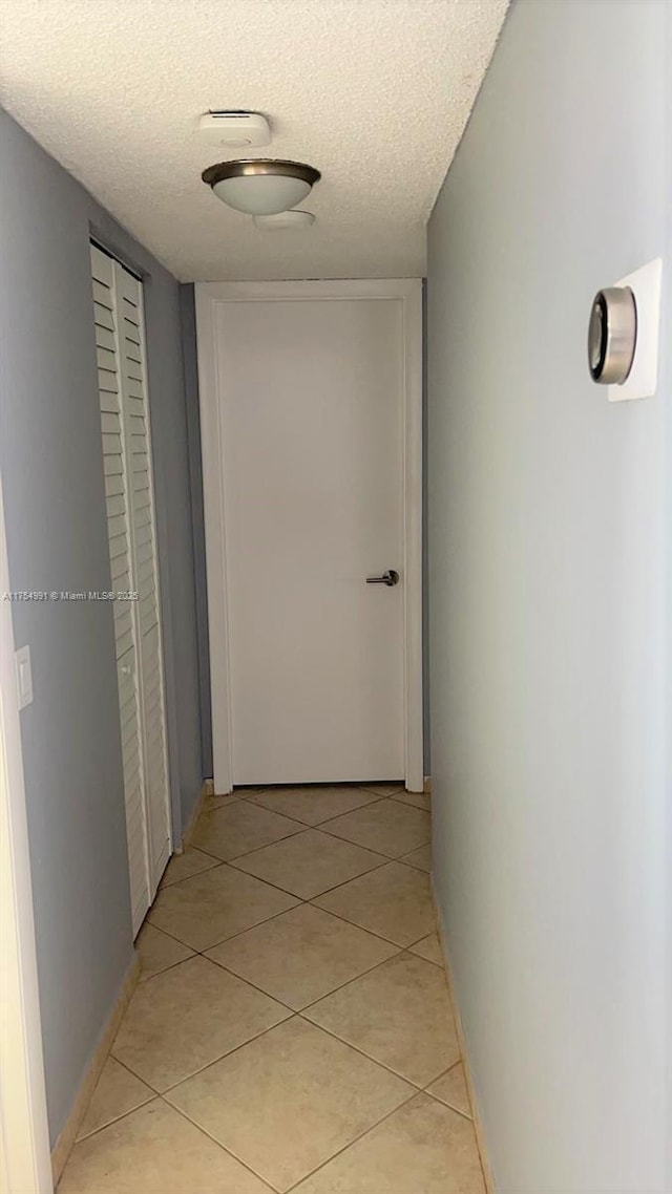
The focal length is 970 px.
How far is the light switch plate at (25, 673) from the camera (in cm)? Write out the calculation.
Edges: (22, 647), (26, 707)
True span ~ 11.8 cm
Apparent span = sqrt((26 - 22)**2 + (707 - 647)**2) = 60 px
Distance from the camera = focal length * true span / apparent span = 970 * 11.8 / 60 = 190.8 cm
